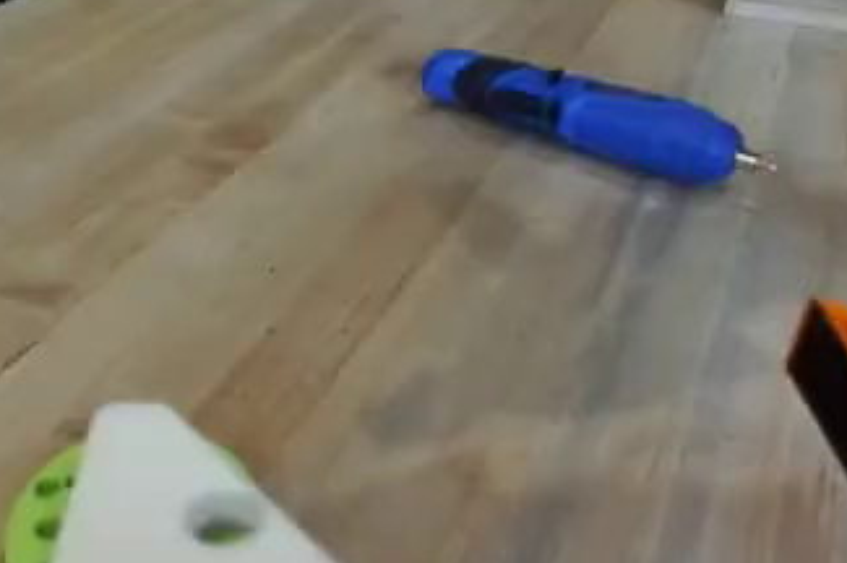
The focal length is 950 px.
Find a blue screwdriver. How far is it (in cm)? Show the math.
Position in the image: (652, 134)
Edge pixels: (426, 66), (771, 168)
Apparent size = √((771 - 426)² + (168 - 66)²) = 360 px
True size ≈ 22.2 cm
Depth = focal length × true size / apparent size = 950 × 22.2 / 360 = 58.6 cm
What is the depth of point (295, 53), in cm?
70.8
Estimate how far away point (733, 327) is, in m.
0.45
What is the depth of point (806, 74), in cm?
69.1
